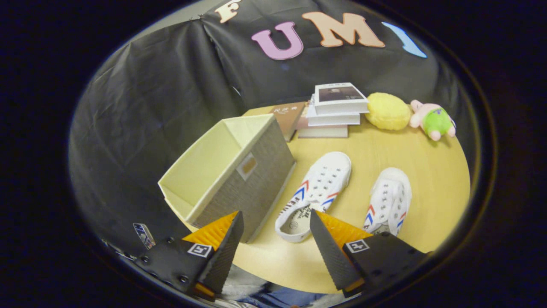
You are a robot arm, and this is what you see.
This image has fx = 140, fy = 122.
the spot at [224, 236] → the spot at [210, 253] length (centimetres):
2.8
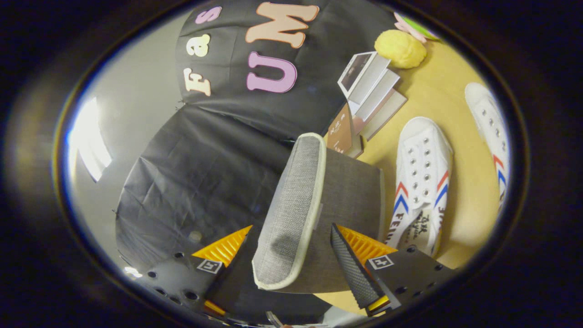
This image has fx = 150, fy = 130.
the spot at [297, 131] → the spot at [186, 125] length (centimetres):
105.4
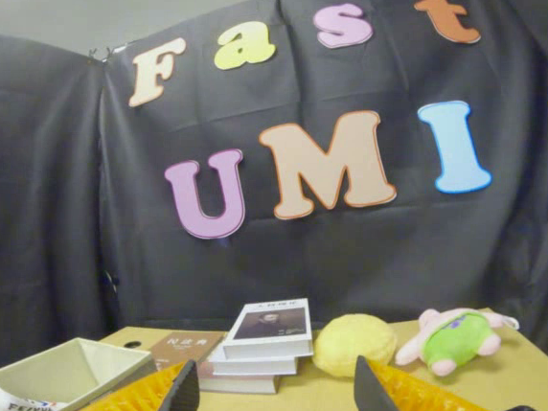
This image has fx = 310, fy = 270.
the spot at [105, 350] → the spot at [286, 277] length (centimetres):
70.4
